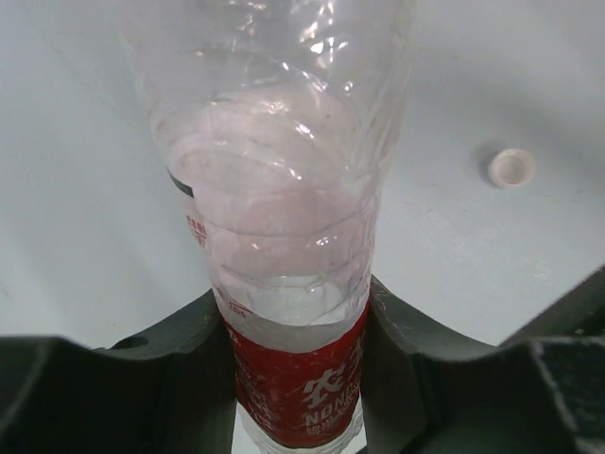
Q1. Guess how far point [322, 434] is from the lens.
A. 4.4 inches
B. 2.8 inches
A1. A

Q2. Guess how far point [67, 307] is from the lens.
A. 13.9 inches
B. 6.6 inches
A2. A

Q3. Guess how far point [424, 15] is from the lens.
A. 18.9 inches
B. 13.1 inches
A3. B

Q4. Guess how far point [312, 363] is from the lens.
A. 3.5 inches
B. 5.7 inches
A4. A

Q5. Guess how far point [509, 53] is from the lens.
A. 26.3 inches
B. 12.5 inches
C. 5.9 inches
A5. B

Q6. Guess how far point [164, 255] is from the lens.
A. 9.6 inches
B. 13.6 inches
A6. B

